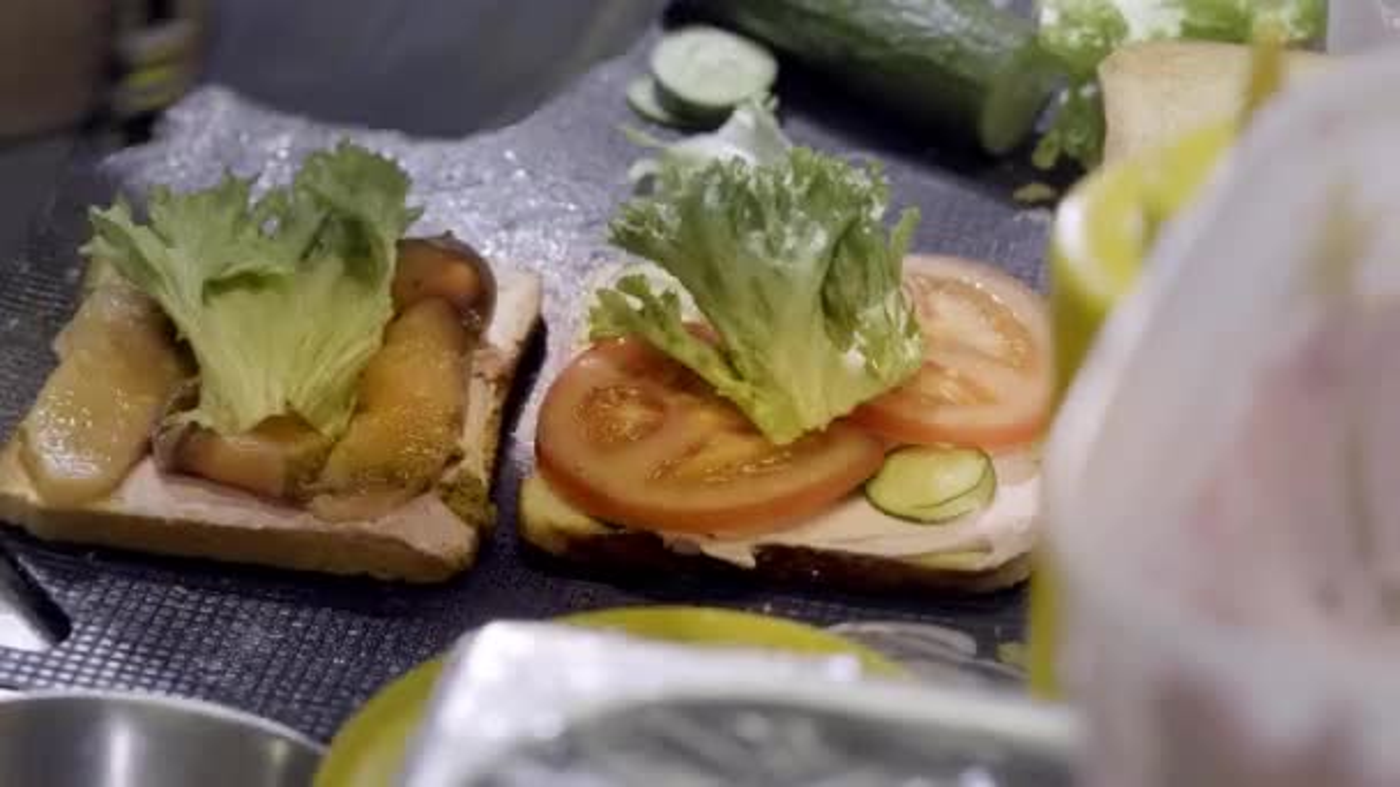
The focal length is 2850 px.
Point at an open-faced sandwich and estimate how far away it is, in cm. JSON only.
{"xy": [797, 392], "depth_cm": 62.2}
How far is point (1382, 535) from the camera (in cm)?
37.8
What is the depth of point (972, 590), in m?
0.619
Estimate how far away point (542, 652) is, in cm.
40.0
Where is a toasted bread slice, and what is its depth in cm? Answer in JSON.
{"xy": [767, 560], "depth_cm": 61.9}
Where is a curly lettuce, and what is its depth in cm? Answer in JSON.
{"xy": [270, 284], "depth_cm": 62.8}
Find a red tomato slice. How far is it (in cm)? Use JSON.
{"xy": [682, 449], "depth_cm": 62.4}
